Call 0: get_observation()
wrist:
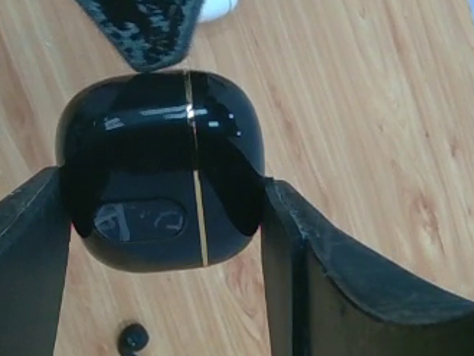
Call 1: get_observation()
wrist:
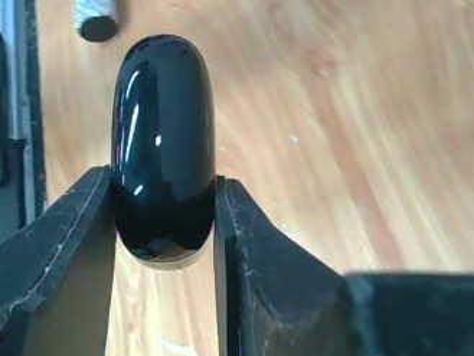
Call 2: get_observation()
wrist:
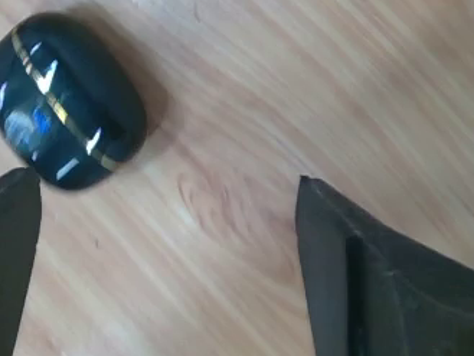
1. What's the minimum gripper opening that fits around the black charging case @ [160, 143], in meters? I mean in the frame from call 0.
0.043 m
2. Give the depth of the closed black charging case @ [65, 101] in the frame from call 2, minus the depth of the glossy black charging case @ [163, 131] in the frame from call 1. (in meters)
0.047 m
